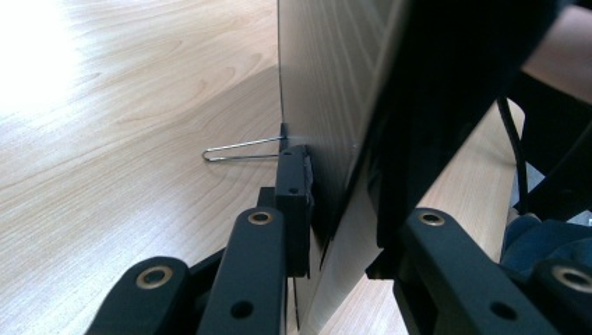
Based on this photo, what's the distance between point column 143, row 168 and point column 257, row 122, in centimeters?
11.6 cm

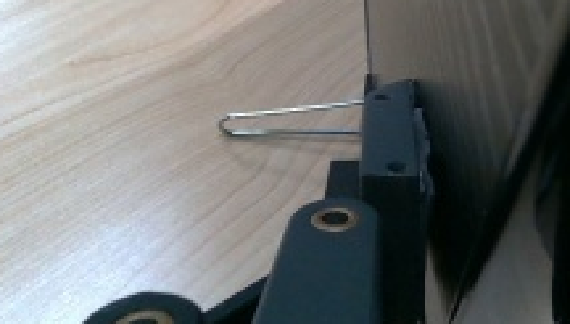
Based on this photo, what's the distance between point column 91, row 96 and point column 222, row 19, in centimeters?
8.3 cm

